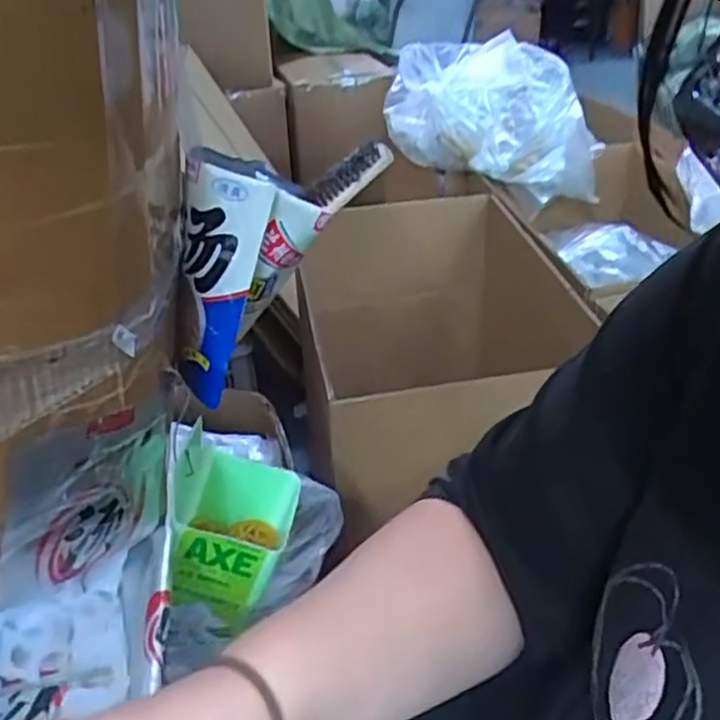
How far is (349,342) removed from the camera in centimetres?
130.1

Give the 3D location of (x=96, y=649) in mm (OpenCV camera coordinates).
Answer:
(-159, 175, 439)

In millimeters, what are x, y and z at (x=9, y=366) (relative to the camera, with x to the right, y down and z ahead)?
(-164, 3, 341)

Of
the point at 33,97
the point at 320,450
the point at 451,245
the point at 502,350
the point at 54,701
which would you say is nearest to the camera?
the point at 33,97

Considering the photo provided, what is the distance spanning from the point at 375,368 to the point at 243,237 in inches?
34.74

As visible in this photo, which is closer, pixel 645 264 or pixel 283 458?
pixel 283 458

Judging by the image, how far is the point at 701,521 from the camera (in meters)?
0.286

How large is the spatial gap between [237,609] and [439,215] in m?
0.891

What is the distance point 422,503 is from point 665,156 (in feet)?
4.374

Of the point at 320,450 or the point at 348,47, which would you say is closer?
the point at 320,450

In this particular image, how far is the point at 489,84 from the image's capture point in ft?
4.636

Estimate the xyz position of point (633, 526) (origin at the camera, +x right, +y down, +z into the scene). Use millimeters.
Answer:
(121, 73, 321)

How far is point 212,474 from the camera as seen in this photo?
22.49 inches

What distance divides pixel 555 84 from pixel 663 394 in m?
1.238

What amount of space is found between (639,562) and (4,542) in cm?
31.6

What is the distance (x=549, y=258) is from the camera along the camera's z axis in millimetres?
1329

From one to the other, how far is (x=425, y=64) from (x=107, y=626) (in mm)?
1310

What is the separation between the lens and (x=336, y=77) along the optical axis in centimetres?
231.9

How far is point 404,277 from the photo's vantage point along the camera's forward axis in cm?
128.3

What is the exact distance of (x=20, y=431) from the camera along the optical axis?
1.191ft

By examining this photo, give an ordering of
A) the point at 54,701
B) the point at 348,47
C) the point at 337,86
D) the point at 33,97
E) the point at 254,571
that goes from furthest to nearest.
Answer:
the point at 348,47 > the point at 337,86 > the point at 254,571 > the point at 54,701 > the point at 33,97

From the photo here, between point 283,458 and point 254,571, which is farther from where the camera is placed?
point 283,458

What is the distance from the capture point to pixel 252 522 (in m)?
0.607
